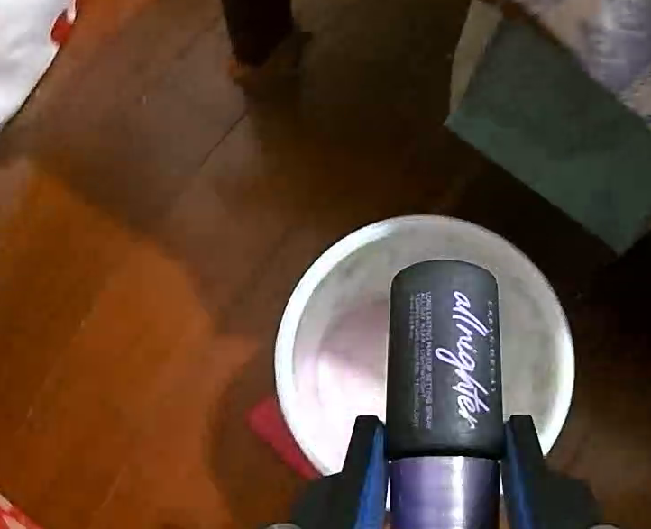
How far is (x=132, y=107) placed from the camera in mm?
568

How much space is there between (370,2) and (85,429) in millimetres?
551

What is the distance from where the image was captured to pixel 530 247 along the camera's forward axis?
0.522 meters

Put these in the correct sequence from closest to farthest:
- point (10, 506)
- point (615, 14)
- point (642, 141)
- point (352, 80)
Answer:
1. point (615, 14)
2. point (642, 141)
3. point (10, 506)
4. point (352, 80)

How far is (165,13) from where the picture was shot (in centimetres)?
60.2

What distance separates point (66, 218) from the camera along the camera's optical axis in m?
0.537

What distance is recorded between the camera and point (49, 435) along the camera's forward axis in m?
0.481

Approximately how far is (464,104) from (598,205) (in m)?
0.165

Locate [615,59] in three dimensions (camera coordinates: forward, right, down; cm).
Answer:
(20.1, 11.9, -9.0)

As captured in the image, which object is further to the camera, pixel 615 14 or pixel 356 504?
pixel 615 14

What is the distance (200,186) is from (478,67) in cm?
28.9

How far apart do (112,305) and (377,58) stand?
37.6 centimetres

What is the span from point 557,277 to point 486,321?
44.9 centimetres

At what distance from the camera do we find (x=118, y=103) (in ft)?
1.872

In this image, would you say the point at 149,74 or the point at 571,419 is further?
the point at 149,74

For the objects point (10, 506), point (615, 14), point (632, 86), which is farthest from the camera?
point (10, 506)

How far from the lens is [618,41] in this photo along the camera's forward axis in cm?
19.4

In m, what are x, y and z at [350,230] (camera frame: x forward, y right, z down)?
(0.529, 0.023, -0.033)

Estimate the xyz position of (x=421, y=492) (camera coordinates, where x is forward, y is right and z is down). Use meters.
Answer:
(0.094, 0.016, 0.042)

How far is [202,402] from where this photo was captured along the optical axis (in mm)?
489

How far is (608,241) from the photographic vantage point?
0.514m

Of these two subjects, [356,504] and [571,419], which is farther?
[571,419]

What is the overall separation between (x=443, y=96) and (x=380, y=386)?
12.30 inches
